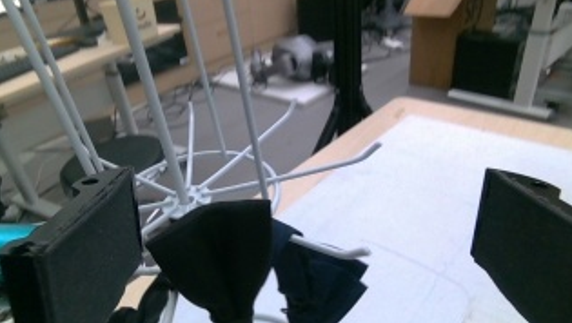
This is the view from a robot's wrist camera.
The spot at (x=128, y=187) — depth?
A: 0.05 meters
B: 0.02 meters
C: 0.09 meters
D: 0.17 meters
C
At what distance from the camera does the spot at (x=191, y=89) appear?
A: 4.86 meters
B: 2.78 meters
C: 1.59 meters
B
What's the camera depth reading for the spot at (x=367, y=57)?
A: 23.35 meters
B: 11.81 meters
C: 3.02 meters
D: 5.97 meters
C
depth of the spot at (x=298, y=17) relative to the spot at (x=360, y=69), how much more
A: 3.01 meters
B: 1.74 meters
B
What's the distance to the spot at (x=478, y=91) from the camera position?
A: 3.06 meters
B: 2.17 meters
B
What's the range from the camera to the spot at (x=73, y=278)?
A: 0.24 meters
B: 0.12 meters
C: 0.47 meters
D: 0.06 meters
D
